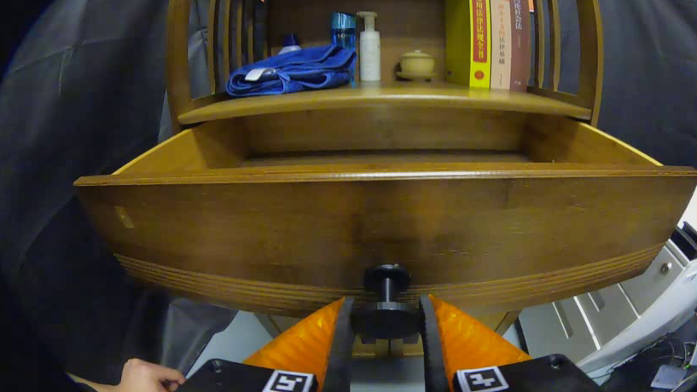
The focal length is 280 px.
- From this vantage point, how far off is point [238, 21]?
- Roughly 43.6 cm from the viewpoint.
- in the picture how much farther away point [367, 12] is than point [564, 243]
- Depth difference is 37.1 cm.
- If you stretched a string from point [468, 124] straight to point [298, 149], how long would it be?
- Around 29.6 cm, point to point.
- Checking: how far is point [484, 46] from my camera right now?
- Roughly 38.8 cm.
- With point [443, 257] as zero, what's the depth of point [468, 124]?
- by 27.9 cm
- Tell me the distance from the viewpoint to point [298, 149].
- The depth is 46.9 cm.
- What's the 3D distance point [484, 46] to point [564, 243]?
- Roughly 45.9 cm.
